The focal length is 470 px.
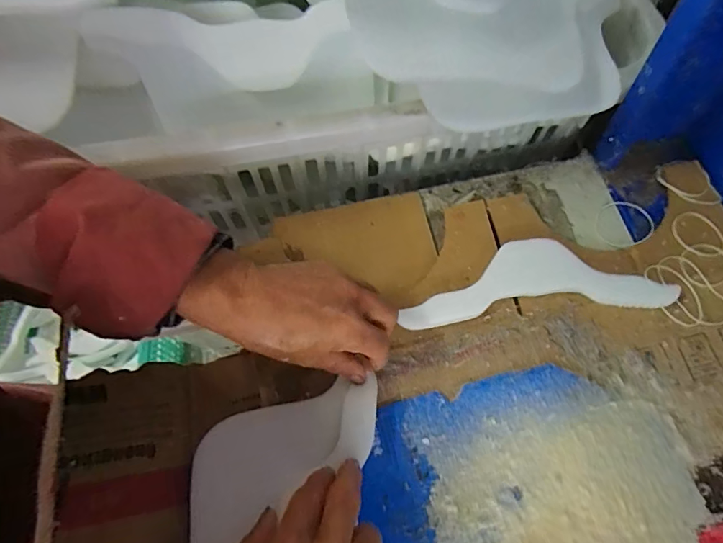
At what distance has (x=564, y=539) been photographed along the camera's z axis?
0.329m

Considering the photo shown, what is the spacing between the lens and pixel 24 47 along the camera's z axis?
38.3 cm

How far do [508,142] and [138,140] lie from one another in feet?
1.214

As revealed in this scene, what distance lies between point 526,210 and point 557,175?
7.3 centimetres

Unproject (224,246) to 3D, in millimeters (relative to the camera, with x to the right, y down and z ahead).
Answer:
(-93, -17, 342)

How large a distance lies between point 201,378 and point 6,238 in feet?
0.618

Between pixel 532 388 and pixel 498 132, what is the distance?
0.286 metres

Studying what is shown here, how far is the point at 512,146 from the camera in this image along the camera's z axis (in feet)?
1.733

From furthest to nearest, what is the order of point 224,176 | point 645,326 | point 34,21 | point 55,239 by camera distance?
1. point 224,176
2. point 645,326
3. point 34,21
4. point 55,239

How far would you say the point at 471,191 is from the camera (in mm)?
485

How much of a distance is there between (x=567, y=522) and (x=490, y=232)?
25.7 centimetres

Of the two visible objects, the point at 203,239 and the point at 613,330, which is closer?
the point at 203,239

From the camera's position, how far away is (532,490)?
13.78 inches

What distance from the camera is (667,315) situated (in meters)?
0.400

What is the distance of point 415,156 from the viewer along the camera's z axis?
0.506m

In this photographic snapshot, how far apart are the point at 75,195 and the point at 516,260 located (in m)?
0.334

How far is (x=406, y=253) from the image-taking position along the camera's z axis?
17.90 inches

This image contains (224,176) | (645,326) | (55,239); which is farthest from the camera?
(224,176)

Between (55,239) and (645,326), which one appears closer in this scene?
(55,239)

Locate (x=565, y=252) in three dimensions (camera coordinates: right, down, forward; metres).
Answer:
(0.191, -0.018, 0.413)

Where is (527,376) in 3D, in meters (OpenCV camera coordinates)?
(0.145, 0.091, 0.387)

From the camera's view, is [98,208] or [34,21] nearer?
[98,208]

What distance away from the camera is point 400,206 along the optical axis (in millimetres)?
478
